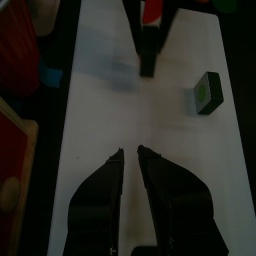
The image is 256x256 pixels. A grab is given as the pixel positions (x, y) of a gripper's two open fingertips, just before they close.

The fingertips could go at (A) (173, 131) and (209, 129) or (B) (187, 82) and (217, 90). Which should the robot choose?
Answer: B

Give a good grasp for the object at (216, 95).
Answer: [[195, 76], [212, 121]]

